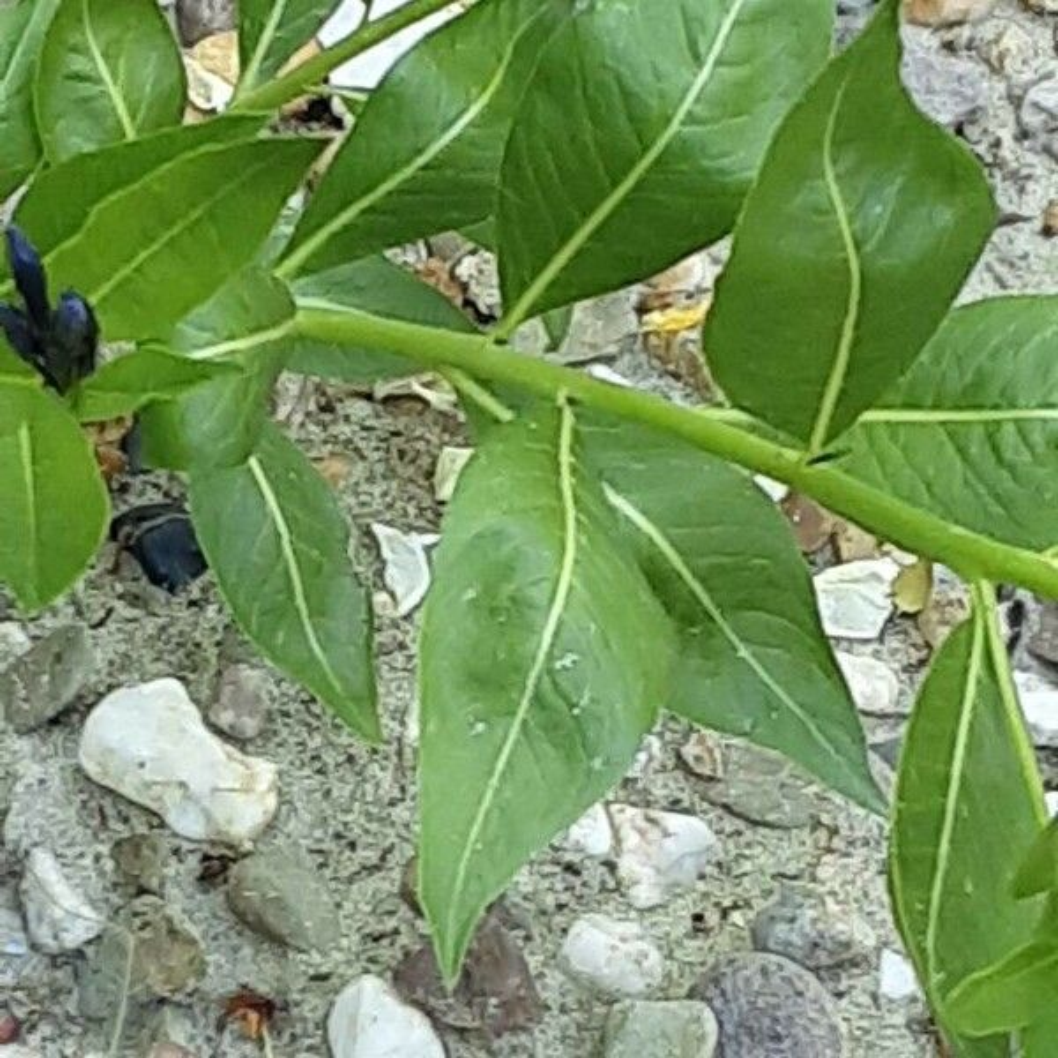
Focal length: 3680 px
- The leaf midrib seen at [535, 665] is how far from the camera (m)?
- It's about 0.371 metres away.
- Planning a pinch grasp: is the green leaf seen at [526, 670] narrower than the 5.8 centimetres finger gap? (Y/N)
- Y
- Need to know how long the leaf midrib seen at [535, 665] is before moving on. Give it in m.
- Probably 0.055 metres.
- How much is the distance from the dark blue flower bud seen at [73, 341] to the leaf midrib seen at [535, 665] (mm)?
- Estimated: 57 millimetres.
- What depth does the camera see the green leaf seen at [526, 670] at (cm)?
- It's about 37.0 centimetres away.
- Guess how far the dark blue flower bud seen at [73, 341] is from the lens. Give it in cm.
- 35.6 centimetres from the camera.
